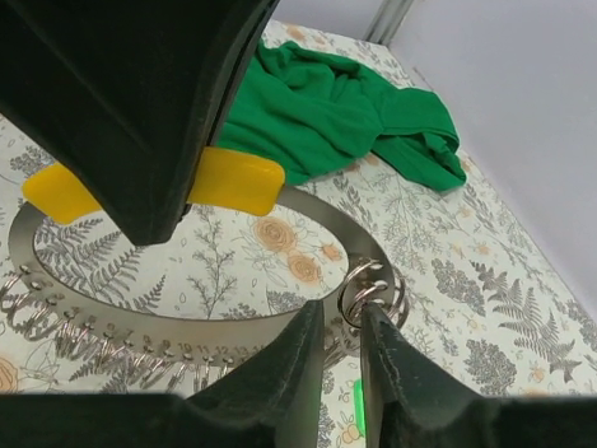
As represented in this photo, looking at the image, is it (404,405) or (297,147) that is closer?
(404,405)

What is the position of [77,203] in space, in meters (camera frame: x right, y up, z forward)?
(-0.063, 0.006, 0.150)

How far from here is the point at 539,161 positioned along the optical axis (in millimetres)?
631

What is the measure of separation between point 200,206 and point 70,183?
0.28 m

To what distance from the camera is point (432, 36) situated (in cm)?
77.0

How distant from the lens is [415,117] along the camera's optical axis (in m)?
0.58

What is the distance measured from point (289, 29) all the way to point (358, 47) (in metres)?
0.12

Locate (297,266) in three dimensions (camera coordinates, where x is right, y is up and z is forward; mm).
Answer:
(0, -36, 421)

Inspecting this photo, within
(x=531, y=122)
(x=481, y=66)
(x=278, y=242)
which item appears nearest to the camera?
(x=278, y=242)

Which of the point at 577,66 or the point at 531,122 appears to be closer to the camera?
the point at 577,66

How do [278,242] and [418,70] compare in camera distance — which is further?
[418,70]

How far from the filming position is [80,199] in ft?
0.49

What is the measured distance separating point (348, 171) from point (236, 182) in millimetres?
420

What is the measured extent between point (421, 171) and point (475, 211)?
0.09m

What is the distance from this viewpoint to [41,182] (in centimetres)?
15.0

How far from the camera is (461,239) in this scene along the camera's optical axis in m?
0.55

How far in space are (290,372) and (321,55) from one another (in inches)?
21.79

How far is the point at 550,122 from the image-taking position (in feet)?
2.02

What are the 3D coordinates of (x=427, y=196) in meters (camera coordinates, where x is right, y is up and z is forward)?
(0.151, 0.032, 0.578)

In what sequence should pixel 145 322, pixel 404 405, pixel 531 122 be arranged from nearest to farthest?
1. pixel 404 405
2. pixel 145 322
3. pixel 531 122

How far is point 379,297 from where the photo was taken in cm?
14.9

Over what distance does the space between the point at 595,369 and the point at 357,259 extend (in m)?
0.48

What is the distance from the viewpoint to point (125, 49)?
0.346 feet
